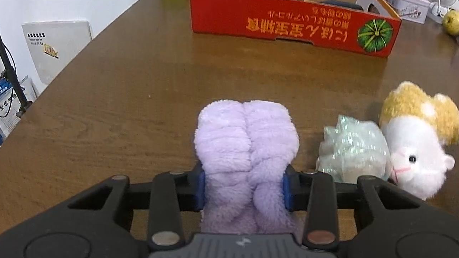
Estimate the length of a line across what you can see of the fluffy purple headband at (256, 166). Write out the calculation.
Actual size: about 4.0 cm
Edges: (202, 166), (287, 167)
Apparent size = sqrt((287 - 202)^2 + (167 - 166)^2) = 85 px
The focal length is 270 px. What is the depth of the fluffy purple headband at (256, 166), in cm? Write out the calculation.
Depth = focal length * actual size / apparent size = 270 * 4.0 / 85 = 12.7 cm
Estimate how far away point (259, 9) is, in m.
0.371
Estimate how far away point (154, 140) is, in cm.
23.8
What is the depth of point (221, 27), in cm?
39.9
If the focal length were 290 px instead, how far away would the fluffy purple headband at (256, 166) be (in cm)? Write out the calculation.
Depth = focal length * actual size / apparent size = 290 * 4.0 / 85 = 13.6 cm
